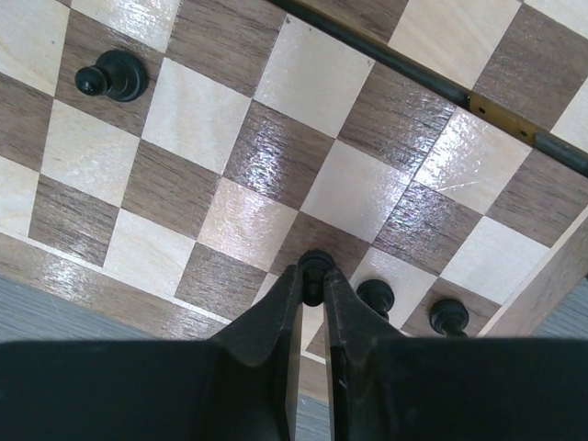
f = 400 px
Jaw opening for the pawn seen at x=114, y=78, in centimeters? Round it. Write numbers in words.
Two centimetres.
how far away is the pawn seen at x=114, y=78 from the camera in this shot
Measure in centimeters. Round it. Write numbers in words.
Twelve centimetres.
